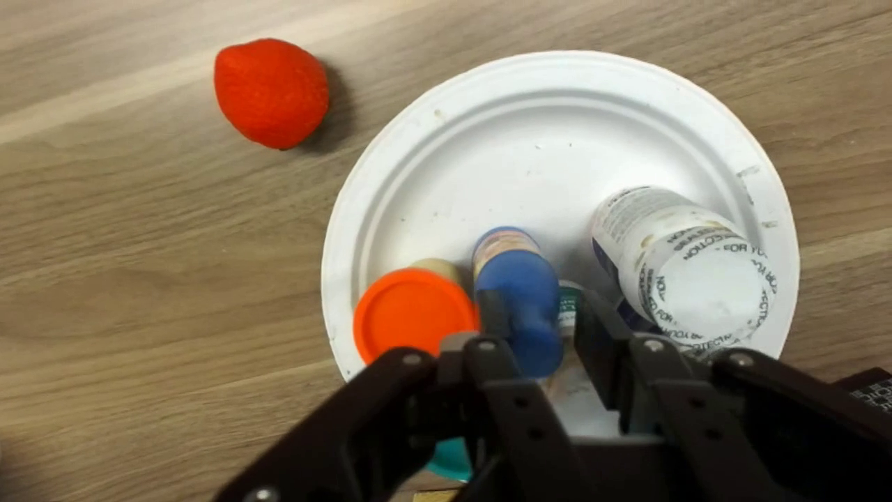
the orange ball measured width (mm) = 44
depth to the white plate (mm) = 210
